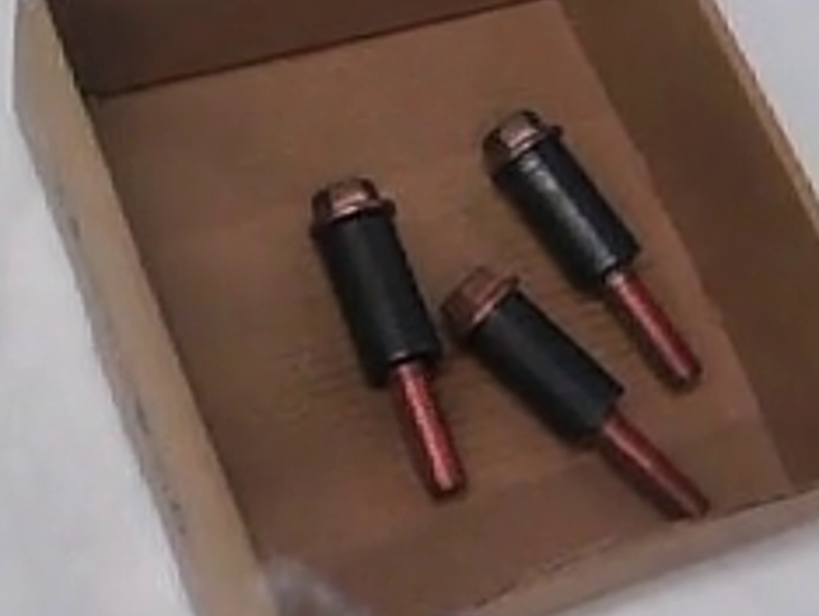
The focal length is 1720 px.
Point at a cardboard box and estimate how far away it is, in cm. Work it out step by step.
Position in the image: (239, 152)
Opposite edges: (102, 367), (779, 119)
Size in pixels = √((779 − 102)² + (367 − 119)²) = 721 px
Physical size ≈ 15.7 cm
Distance from the camera = focal length × physical size / size in pixels = 1720 × 15.7 / 721 = 37.5 cm
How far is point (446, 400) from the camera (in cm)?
38.8
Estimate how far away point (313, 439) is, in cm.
37.7
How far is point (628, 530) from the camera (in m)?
0.384
